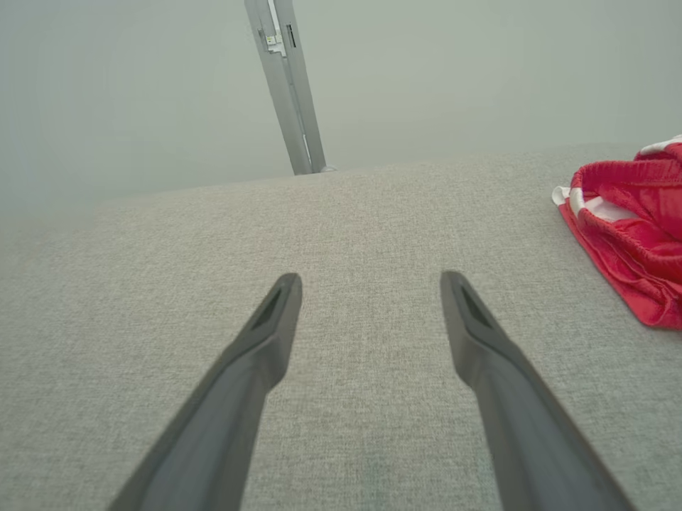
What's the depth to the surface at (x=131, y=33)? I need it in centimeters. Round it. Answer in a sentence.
Seen from the camera, the surface at (x=131, y=33) lies at a depth of 58 centimeters.
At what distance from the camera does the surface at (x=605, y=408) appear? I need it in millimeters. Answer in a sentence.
The surface at (x=605, y=408) is at a depth of 154 millimeters.
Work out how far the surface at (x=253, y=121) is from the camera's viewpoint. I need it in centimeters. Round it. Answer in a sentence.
Measured from the camera, the surface at (x=253, y=121) is 65 centimeters away.
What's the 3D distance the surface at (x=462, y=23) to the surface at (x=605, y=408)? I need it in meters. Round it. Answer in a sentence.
In the real scene, the surface at (x=462, y=23) and the surface at (x=605, y=408) are separated by 0.57 meters, point to point.
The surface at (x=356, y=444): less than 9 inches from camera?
Yes
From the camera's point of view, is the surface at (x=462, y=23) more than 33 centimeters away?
Yes
